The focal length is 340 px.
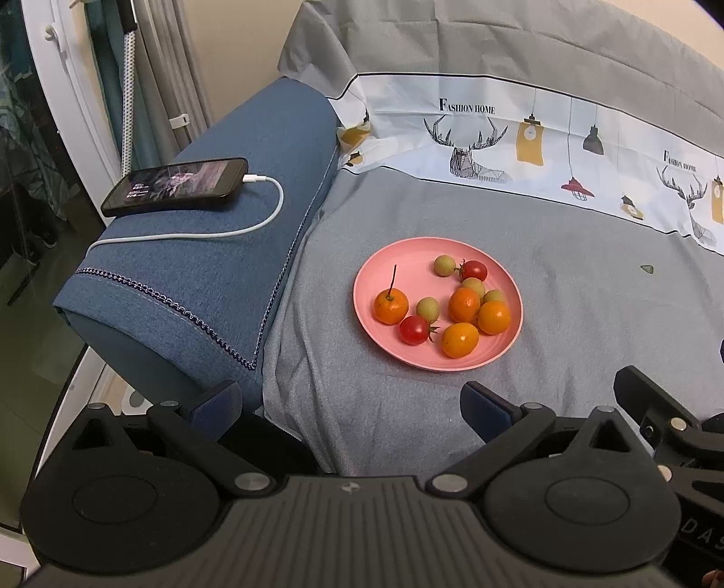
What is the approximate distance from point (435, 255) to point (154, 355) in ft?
1.16

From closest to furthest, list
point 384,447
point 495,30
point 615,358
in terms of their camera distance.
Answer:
1. point 384,447
2. point 615,358
3. point 495,30

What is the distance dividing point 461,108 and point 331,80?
0.28m

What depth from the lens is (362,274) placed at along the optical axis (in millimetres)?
402

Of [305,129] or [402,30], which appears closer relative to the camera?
[305,129]

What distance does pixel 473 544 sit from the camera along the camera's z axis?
1.67 inches

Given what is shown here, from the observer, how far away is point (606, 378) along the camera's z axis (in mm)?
307

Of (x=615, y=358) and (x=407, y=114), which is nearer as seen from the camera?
(x=615, y=358)

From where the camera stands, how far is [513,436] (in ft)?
0.25

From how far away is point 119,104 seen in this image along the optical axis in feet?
1.92

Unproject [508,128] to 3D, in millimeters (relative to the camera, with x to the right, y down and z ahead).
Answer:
(332, -374, 597)

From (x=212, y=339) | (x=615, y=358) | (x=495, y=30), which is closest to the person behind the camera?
(x=212, y=339)

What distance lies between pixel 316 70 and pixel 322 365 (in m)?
0.60

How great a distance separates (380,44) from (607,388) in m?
0.71

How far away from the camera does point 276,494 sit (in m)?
0.06

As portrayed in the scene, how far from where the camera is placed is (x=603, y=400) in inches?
11.48

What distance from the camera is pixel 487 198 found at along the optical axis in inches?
21.21

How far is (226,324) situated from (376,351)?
16.1 cm

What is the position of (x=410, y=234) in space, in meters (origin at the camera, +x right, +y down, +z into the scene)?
(0.084, -0.100, 0.482)

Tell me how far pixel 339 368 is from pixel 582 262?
0.40 metres

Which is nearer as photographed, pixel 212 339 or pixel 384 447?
pixel 212 339

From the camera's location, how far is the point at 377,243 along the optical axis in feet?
1.52

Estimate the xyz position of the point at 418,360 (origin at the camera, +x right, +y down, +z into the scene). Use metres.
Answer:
(0.068, 0.060, 0.345)
